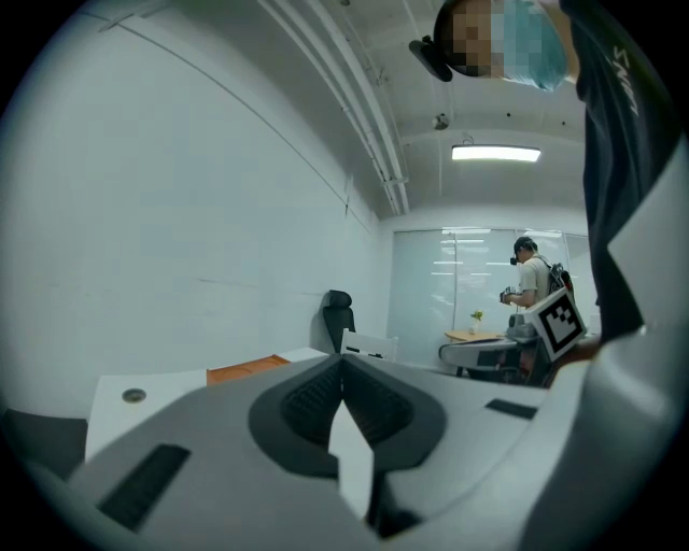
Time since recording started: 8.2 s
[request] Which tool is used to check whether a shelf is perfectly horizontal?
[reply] A spirit level
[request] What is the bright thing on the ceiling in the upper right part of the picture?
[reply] A rectangular ceiling light
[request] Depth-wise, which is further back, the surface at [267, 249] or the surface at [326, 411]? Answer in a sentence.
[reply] When the surface at [267, 249] and the surface at [326, 411] are compared by camera distance, the farther is the surface at [267, 249].
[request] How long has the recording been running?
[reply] It has been running for 8.2 seconds.
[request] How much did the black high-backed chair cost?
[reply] I can't tell the chair's price from a photo.
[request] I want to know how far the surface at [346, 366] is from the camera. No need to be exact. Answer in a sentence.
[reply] From the lens, the surface at [346, 366] is about 10 cm away.
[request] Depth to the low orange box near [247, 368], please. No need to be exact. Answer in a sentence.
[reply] The camera sees the low orange box near [247, 368] at a depth of 40 cm.
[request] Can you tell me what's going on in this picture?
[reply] A fisheye view past a gripper shows a white-walled room with tables and chairs, a masked person close by on the right, and another person standing in the background.
